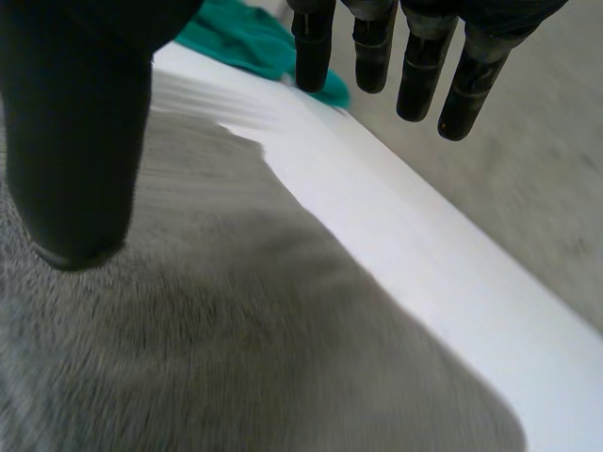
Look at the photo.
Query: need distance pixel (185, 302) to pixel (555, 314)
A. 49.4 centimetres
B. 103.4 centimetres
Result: A
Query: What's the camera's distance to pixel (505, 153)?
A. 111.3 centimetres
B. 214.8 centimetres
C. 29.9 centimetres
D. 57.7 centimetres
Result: D
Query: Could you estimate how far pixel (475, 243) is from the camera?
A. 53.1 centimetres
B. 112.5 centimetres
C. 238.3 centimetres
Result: A
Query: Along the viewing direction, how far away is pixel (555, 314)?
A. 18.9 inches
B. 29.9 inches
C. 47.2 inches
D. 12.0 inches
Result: A
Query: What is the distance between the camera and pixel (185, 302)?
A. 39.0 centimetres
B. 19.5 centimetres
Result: B
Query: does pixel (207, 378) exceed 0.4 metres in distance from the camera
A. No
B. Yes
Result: A
